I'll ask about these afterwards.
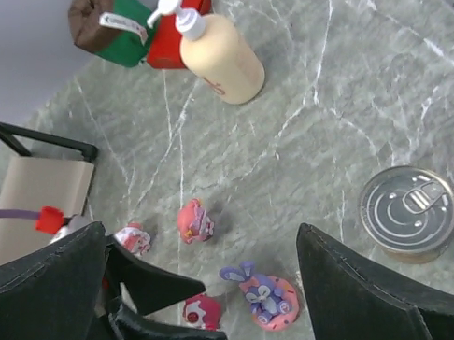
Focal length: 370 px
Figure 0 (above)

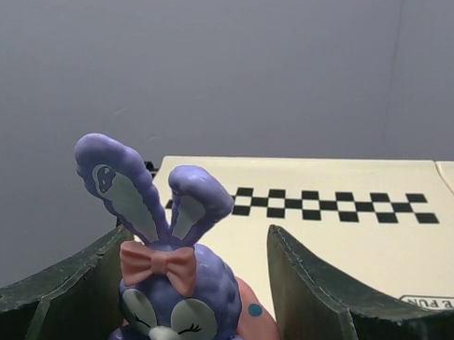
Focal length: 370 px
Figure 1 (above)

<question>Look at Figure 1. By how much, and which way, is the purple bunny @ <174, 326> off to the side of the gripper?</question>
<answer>It's 0.5 cm to the left.</answer>
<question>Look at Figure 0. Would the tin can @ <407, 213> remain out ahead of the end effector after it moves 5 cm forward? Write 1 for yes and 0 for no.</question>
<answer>1</answer>
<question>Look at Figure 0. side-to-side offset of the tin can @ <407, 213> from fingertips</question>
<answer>Approximately 16.5 cm to the right.</answer>
